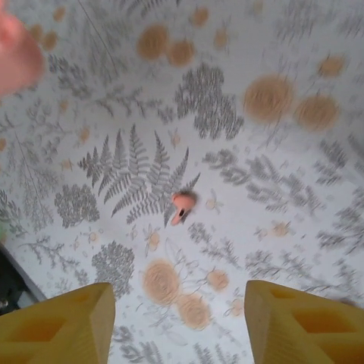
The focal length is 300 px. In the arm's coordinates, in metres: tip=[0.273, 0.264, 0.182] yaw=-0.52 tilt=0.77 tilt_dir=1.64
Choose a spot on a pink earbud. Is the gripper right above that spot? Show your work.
Pink earbud: at (181, 203)
Going straight down, the gripper lands at: (274, 257)
Offset right in the image ≈ -0.077 m
Offset up in the image ≈ 0.047 m
Image right, in the arm's axes = (cos(yaw), sin(yaw)) = (cos(-0.52), sin(-0.52)) = (0.868, -0.497)
Image up, in the arm's axes = (-sin(yaw), cos(yaw)) = (0.497, 0.868)
Move = offset right * image right + offset up * image up = -0.077 * (0.868, -0.497) + 0.047 * (0.497, 0.868) = (-0.043, 0.079) m
Target = tip + move = (0.273, 0.264) + (-0.043, 0.079) = (0.230, 0.343) m
Distance to move = sqrt((-0.043)^2 + 0.079^2) = 0.090 m
Lined up (within 0.02 m)? 0.090 >= 0.02, so no
